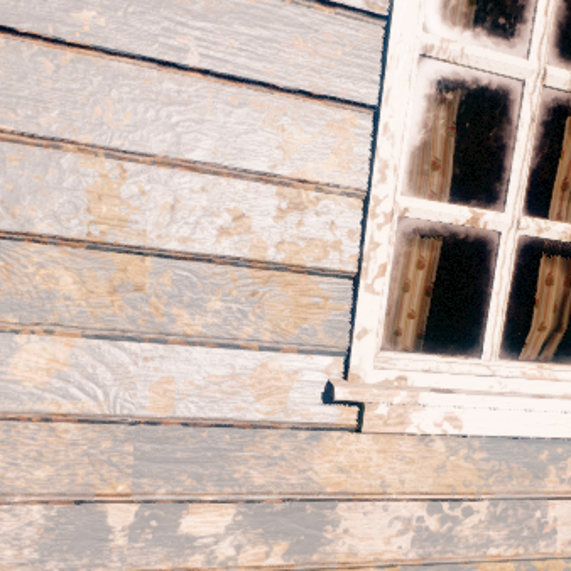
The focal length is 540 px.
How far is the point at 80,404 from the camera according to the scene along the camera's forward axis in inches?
54.9

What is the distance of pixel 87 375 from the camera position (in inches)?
55.1

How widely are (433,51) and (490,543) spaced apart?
1469 millimetres

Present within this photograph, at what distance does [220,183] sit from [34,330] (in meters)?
0.56

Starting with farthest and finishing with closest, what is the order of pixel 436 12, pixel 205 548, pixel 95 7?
pixel 436 12
pixel 205 548
pixel 95 7

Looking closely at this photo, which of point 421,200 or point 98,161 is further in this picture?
point 421,200

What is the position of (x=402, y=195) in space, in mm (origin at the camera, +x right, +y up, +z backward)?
(363, 266, -1627)

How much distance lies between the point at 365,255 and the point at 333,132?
1.06 feet

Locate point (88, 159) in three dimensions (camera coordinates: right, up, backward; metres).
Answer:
(-0.44, 0.28, -1.37)

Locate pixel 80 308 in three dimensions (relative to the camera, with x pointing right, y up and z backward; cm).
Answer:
(-47, -6, -138)

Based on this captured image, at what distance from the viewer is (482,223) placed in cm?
154

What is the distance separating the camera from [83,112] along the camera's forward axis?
1.36 m

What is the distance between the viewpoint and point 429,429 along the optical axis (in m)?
1.46

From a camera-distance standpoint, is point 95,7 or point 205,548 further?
point 205,548

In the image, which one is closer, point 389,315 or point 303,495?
point 303,495

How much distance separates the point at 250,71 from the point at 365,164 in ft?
1.15

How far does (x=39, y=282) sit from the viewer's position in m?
1.37

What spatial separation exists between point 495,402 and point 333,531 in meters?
0.60

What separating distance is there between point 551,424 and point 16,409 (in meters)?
1.44

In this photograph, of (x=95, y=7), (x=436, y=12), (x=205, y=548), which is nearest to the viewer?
(x=95, y=7)

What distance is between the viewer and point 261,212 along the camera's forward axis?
55.9 inches

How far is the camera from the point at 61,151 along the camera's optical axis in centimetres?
137

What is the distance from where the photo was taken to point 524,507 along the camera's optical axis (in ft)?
5.19
